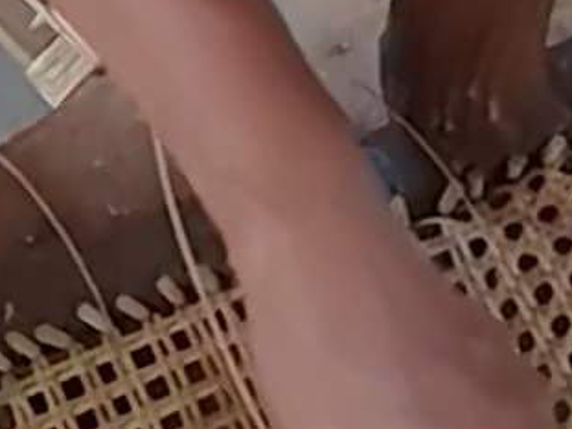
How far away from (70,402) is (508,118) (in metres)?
0.181

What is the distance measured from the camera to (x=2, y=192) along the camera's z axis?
50.1cm

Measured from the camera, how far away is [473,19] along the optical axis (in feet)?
1.163

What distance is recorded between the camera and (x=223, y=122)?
29.7 centimetres

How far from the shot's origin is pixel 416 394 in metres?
0.302

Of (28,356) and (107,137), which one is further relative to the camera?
(107,137)

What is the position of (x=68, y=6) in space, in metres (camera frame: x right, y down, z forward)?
(-0.054, -0.051, 0.304)

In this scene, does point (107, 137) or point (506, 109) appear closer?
point (506, 109)

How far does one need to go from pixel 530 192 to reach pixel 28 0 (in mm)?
978

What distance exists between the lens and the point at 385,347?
11.83 inches

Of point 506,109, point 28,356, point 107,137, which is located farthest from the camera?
point 107,137

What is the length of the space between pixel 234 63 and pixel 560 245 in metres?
0.168

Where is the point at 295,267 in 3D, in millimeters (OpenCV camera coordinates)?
(2, 13, 301)

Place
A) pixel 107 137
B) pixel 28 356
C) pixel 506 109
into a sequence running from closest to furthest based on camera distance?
pixel 506 109 → pixel 28 356 → pixel 107 137

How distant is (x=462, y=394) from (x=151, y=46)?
117 mm

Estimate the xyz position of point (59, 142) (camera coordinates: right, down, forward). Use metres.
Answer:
(-0.093, -0.029, 0.498)

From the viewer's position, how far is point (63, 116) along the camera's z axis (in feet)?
1.640

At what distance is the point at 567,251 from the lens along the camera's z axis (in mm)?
415

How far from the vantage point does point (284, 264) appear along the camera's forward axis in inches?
11.90

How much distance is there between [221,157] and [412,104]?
0.109 meters

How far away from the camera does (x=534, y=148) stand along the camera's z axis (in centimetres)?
41.3

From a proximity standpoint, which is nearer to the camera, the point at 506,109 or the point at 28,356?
the point at 506,109
